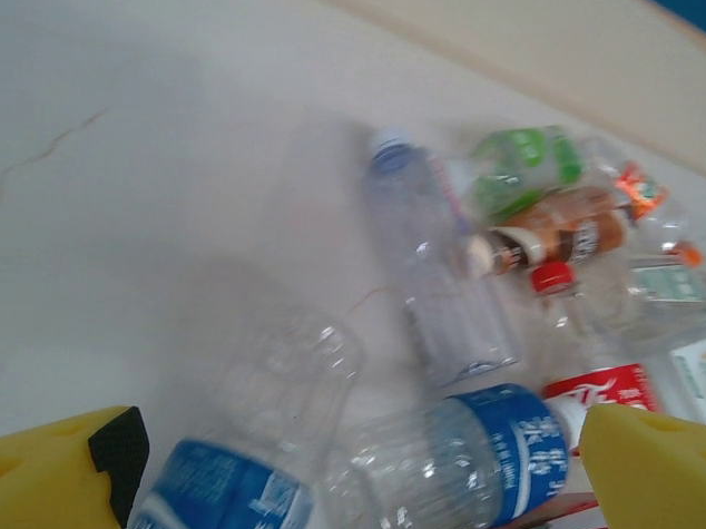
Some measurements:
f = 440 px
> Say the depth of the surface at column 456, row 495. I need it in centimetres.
The depth is 20.2 cm.
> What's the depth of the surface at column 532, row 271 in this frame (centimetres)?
32.5 cm, roughly.
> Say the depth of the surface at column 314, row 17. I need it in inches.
15.9 in.
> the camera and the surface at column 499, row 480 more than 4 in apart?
Yes
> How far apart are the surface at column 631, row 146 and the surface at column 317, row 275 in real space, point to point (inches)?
Just about 18.5 in.
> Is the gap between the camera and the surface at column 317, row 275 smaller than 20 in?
Yes
